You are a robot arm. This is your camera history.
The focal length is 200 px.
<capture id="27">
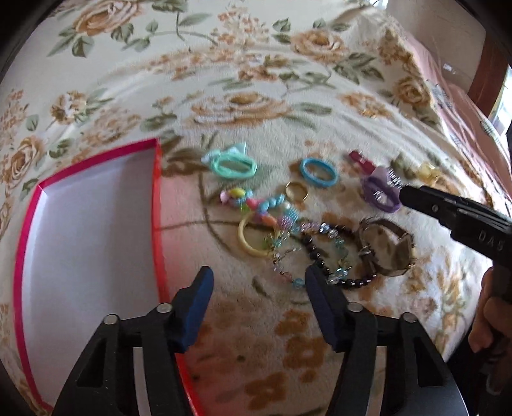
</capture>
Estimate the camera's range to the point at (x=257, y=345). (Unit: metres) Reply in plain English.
From where the picture was taken, the point at (x=257, y=345) is about 0.113 m away.

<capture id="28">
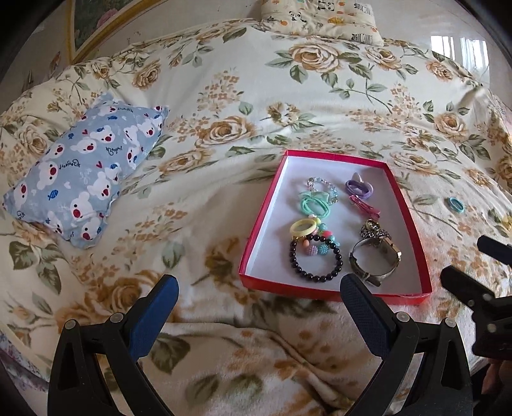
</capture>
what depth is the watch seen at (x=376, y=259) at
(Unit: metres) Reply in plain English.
The camera sees the watch seen at (x=376, y=259) at a depth of 0.208 m.

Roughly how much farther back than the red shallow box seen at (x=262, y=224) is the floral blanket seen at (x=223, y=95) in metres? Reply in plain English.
The depth gap between the red shallow box seen at (x=262, y=224) and the farther floral blanket seen at (x=223, y=95) is 0.259 m.

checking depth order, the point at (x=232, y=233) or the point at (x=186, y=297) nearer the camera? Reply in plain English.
Between the point at (x=232, y=233) and the point at (x=186, y=297), the one that comes first in depth is the point at (x=186, y=297).

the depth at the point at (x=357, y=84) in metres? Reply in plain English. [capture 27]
Seen from the camera, the point at (x=357, y=84) lies at a depth of 0.403 m.

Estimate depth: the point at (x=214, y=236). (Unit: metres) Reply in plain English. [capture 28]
Measured from the camera, the point at (x=214, y=236) is 0.276 m away.

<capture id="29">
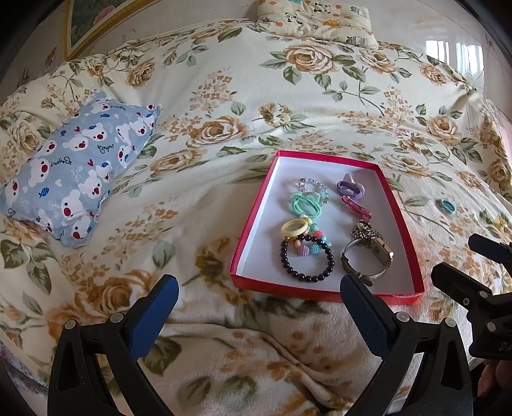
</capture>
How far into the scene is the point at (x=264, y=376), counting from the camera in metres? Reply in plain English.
Seen from the camera, the point at (x=264, y=376) lies at a depth of 0.138 m.

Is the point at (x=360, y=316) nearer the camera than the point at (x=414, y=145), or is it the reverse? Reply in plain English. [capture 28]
In the depth comparison of the point at (x=360, y=316) and the point at (x=414, y=145), the closer one is the point at (x=360, y=316).

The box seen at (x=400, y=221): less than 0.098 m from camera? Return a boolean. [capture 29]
False

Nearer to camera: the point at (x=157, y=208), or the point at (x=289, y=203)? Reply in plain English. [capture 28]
The nearer to the camera, of the point at (x=157, y=208) and the point at (x=289, y=203), is the point at (x=289, y=203).

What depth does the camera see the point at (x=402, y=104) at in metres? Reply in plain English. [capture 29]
The camera is separated from the point at (x=402, y=104) by 0.480 m.

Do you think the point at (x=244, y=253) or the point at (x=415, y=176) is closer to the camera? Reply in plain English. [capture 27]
Looking at the point at (x=244, y=253) and the point at (x=415, y=176), what sits nearer the lens is the point at (x=244, y=253).

